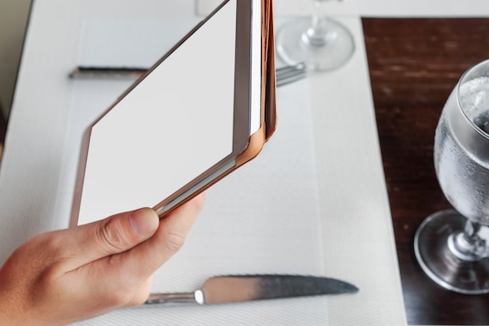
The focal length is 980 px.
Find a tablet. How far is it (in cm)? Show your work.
Location: (184, 115)
Opposite edges: (80, 223), (270, 13)
Apparent span = sqrt((270 - 80)**2 + (223 - 13)**2) = 283 px
True span ~ 17.8 cm
Distance from the camera = focal length * true span / apparent span = 980 * 17.8 / 283 = 61.6 cm
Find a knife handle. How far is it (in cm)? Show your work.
Location: (170, 298)
Opposite edges: (144, 302), (194, 297)
Apparent span = sqrt((194 - 144)**2 + (302 - 297)**2) = 50 px
True span ~ 3.5 cm
Distance from the camera = focal length * true span / apparent span = 980 * 3.5 / 50 = 68.6 cm
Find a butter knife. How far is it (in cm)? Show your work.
Location: (255, 289)
Opposite edges: (145, 302), (357, 287)
Apparent span = sqrt((357 - 145)**2 + (302 - 287)**2) = 213 px
True span ~ 14.7 cm
Distance from the camera = focal length * true span / apparent span = 980 * 14.7 / 213 = 67.6 cm
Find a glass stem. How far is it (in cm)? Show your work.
Location: (317, 29)
Opposite edges: (316, 46), (319, 2)
Apparent span = sqrt((319 - 316)**2 + (46 - 2)**2) = 44 px
True span ~ 3.8 cm
Distance from the camera = focal length * true span / apparent span = 980 * 3.8 / 44 = 84.6 cm
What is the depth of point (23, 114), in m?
0.774
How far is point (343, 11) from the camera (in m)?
0.870
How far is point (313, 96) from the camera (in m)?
0.801
